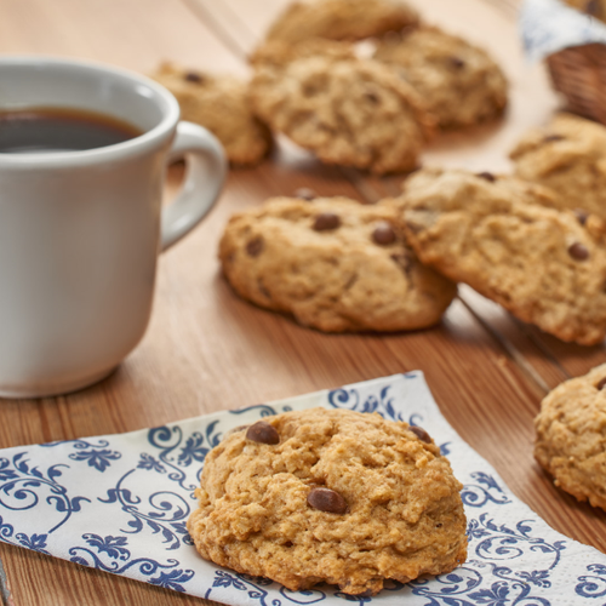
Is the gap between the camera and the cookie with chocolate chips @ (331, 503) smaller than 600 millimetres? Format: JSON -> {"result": true}
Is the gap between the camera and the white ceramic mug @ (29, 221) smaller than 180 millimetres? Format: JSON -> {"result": false}
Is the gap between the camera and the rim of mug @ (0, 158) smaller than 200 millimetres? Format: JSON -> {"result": false}
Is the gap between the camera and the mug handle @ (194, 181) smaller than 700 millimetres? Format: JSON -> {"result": true}
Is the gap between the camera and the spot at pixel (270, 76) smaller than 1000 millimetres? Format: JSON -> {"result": true}
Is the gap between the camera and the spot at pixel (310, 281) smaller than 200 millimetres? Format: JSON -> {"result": false}
